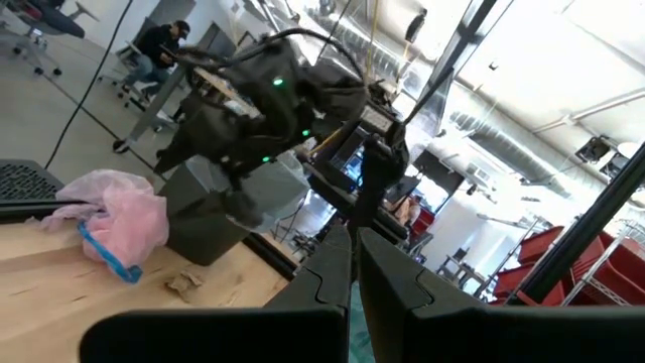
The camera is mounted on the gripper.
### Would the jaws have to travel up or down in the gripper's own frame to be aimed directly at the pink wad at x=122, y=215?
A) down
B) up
A

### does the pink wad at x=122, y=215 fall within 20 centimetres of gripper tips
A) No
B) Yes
A

